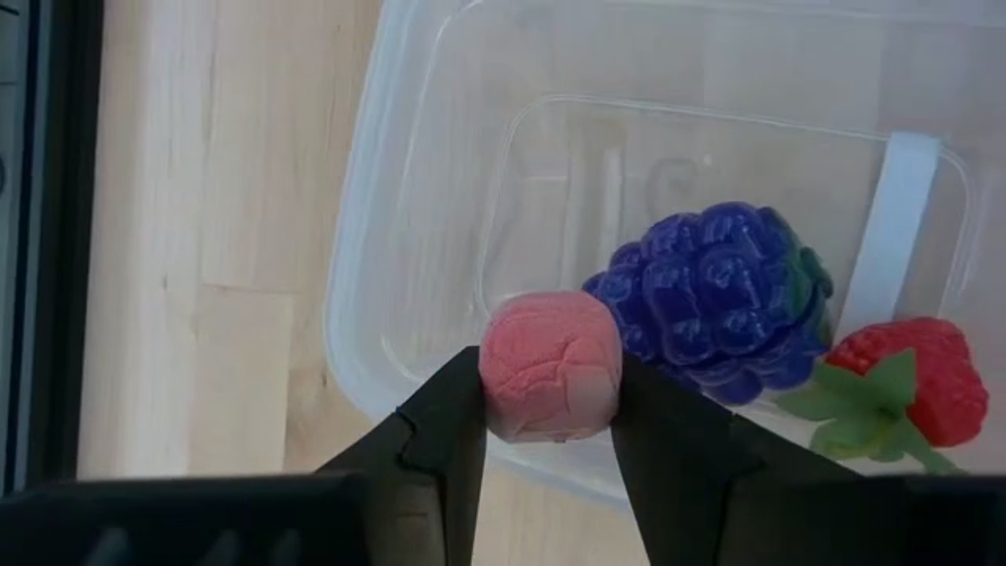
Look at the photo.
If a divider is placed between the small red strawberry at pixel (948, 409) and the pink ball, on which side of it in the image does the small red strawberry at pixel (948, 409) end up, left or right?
Right
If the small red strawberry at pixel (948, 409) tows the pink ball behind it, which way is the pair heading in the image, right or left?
Right
